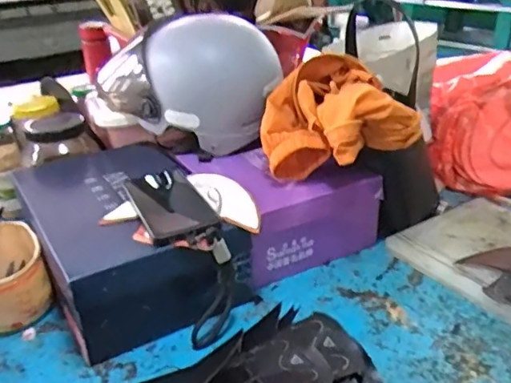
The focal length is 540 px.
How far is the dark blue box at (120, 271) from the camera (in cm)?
72.2
